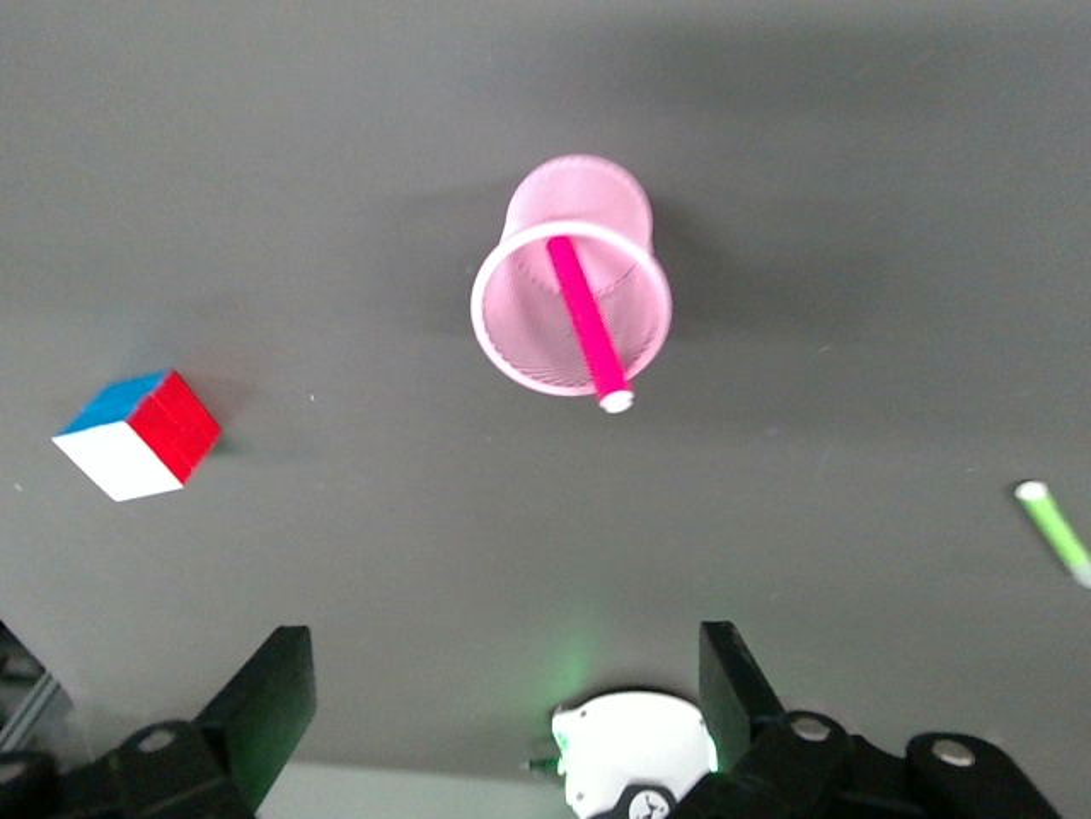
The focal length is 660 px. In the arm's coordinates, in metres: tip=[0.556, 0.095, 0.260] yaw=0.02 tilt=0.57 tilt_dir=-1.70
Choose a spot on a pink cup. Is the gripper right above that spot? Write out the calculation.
Pink cup: pixel (570, 282)
Where the gripper would land: (564, 299)
Offset right in the picture: about 0.002 m
Offset up in the picture: about 0.005 m
Picture right, in the arm's axes = (cos(yaw), sin(yaw)) = (cos(0.02), sin(0.02)) = (1.000, 0.020)
Picture up, in the arm's axes = (-sin(yaw), cos(yaw)) = (-0.020, 1.000)
Move = offset right * picture right + offset up * picture up = 0.002 * (1.000, 0.020) + 0.005 * (-0.020, 1.000) = (0.002, 0.005) m
Target = tip + move = (0.556, 0.095) + (0.002, 0.005) = (0.558, 0.100) m
Length of the move = sqrt(0.002^2 + 0.005^2) = 0.005 m
Lined up (within 0.02 m)? 0.005 < 0.02, so yes
